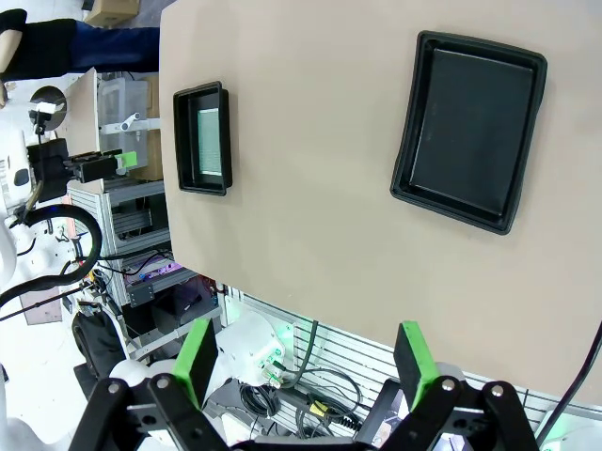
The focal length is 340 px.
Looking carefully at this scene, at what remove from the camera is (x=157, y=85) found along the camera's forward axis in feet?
5.49

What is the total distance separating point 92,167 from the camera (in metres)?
0.41

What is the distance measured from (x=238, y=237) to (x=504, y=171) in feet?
1.45

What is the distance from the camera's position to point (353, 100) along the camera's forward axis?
0.40 m

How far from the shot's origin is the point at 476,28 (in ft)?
0.92

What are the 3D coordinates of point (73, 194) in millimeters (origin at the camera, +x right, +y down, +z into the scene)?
(-1337, -242, 1670)

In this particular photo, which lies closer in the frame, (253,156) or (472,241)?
(472,241)

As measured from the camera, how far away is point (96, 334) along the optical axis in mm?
1484

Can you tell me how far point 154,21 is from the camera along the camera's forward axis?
6.336 ft

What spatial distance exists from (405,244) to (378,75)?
0.691 ft

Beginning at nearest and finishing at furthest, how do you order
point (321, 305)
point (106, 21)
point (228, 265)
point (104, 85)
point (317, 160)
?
point (317, 160), point (321, 305), point (228, 265), point (104, 85), point (106, 21)

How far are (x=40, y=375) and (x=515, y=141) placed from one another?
10.585 feet

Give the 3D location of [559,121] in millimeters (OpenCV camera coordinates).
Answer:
(264, -116, 257)

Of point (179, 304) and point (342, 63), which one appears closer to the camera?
point (342, 63)

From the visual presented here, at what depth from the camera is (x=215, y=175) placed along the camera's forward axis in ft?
1.92

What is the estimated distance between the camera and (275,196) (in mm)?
517

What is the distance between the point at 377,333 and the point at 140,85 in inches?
70.70

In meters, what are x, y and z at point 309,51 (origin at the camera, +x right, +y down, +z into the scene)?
(0.013, -0.250, 0.412)

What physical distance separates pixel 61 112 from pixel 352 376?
6.064 feet

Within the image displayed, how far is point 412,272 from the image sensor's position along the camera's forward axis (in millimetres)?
409

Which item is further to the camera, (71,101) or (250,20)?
(71,101)

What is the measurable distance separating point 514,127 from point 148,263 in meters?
2.12

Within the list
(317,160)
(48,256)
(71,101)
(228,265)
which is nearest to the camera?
(317,160)
